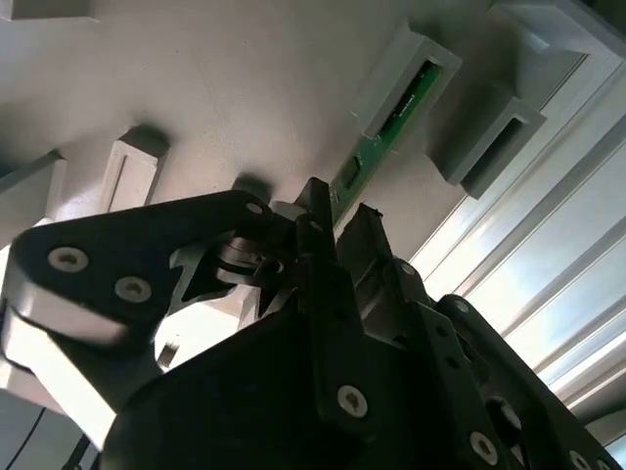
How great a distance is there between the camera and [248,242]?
0.362 feet

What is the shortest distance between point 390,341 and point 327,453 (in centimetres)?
3.7

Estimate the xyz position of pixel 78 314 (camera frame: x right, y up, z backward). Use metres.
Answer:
(-0.040, -0.014, -0.066)

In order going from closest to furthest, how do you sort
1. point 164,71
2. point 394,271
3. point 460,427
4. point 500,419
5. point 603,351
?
point 460,427 → point 500,419 → point 394,271 → point 164,71 → point 603,351

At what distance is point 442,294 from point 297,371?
14.9 centimetres

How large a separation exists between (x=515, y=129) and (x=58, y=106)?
17.3 cm

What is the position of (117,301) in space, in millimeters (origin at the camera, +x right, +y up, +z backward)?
(-35, -12, -69)

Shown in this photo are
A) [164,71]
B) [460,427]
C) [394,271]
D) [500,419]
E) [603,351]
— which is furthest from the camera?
[603,351]

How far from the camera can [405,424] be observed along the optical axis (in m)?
0.075

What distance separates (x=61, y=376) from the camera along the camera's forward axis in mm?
67

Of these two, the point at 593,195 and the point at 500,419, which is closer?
the point at 500,419

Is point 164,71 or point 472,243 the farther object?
point 472,243

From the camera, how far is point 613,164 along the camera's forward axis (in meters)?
0.164

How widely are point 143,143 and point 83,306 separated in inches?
4.14

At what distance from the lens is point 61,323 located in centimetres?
6.6

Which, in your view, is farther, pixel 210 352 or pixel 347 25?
pixel 347 25

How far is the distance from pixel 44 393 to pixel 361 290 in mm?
89

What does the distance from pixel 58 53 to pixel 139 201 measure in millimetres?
61

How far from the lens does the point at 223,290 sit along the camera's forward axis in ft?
0.350

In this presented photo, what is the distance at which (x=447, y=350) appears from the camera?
0.287ft

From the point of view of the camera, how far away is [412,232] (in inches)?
7.09

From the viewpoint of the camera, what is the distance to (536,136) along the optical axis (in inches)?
6.28

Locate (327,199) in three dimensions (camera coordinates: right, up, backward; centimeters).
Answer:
(0.6, 1.2, -13.9)
